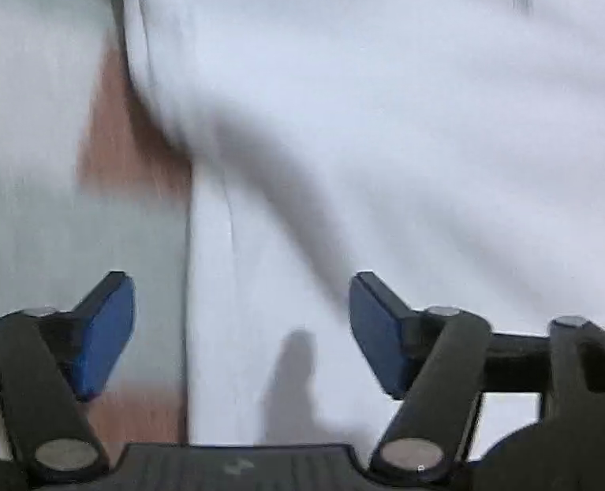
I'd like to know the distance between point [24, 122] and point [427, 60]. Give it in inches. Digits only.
7.0
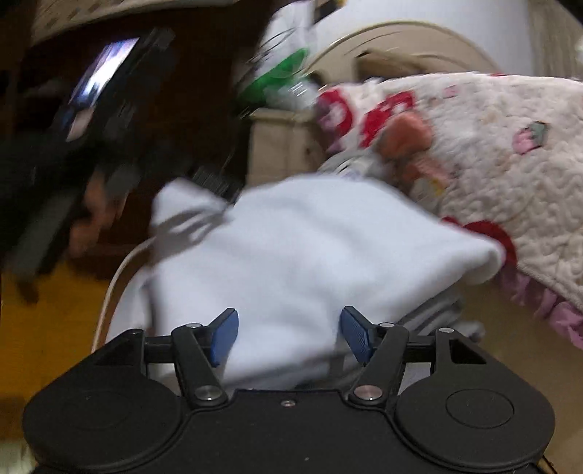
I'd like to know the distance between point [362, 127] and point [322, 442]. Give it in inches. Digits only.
27.4
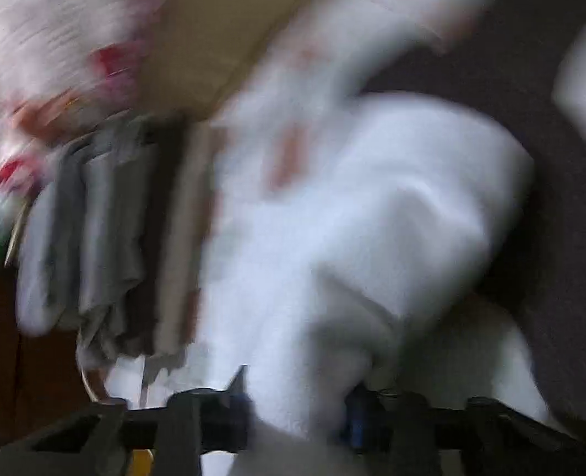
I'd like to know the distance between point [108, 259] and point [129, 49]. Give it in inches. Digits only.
13.6
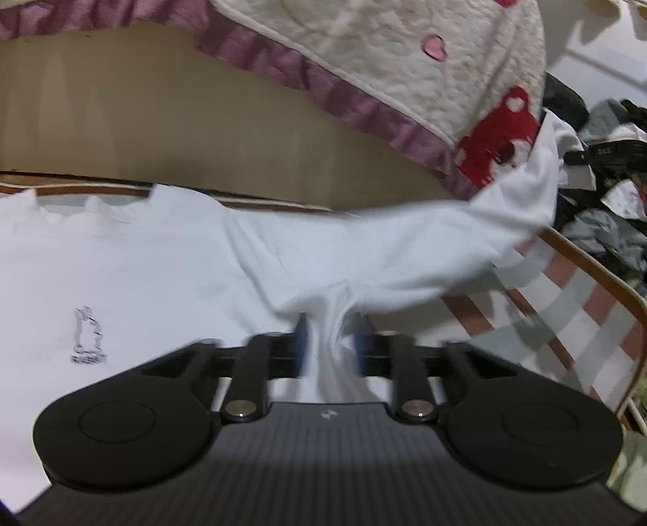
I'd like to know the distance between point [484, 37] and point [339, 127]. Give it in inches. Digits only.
10.8
